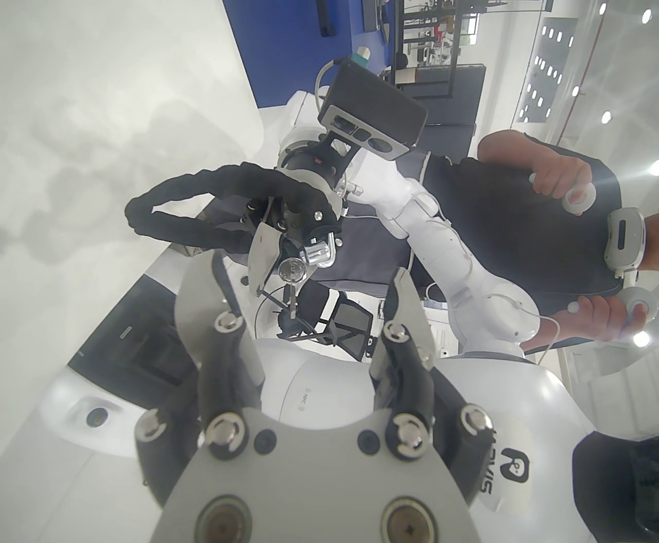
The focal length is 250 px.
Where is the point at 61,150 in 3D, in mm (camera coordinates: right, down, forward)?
(-293, -136, 255)

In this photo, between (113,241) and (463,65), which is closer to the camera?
(113,241)

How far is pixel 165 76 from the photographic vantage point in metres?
0.347

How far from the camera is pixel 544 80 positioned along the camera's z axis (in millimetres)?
4594

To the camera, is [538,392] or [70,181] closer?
[70,181]

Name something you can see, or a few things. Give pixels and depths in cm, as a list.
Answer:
- small key (292,272): 18.3 cm
- silver lock (317,251): 20.1 cm

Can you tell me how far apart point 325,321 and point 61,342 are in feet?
5.692

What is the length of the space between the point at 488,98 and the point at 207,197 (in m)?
6.871

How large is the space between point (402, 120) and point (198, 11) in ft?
1.528

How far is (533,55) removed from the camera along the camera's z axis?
4375 millimetres

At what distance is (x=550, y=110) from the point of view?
16.121 ft

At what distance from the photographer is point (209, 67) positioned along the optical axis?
41.2cm

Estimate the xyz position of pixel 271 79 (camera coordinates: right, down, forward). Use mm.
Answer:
(-134, -526, 654)

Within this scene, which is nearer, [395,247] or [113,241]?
[113,241]

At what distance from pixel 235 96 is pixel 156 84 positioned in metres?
0.176

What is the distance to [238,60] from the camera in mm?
468

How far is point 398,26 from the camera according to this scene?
1331 millimetres

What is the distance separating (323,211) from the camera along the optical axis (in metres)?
0.196
